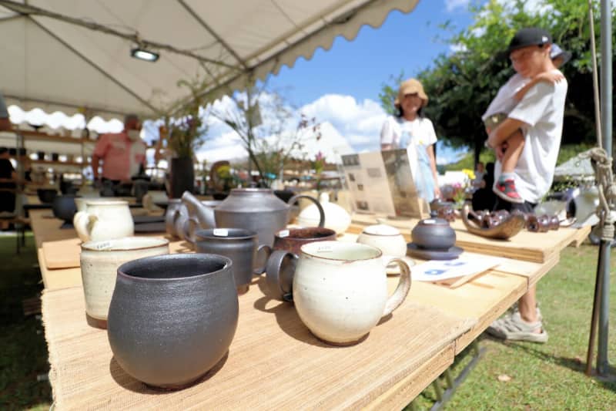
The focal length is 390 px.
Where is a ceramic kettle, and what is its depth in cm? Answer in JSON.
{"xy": [245, 213], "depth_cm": 61.9}
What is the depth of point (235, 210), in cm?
62.4
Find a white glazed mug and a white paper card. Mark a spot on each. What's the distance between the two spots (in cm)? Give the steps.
White glazed mug: pixel (345, 289), depth ≈ 37.4 cm
White paper card: pixel (453, 268), depth ≈ 60.8 cm
Offset in the image plane ≈ 19.3 cm
Depth offset = 60.8 − 37.4 = 23.4 cm
Total distance = √(offset in the image plane² + depth offset²) = √(19.3² + 23.4²) = 30.3 cm
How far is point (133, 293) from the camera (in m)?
0.324
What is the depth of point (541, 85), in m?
0.841
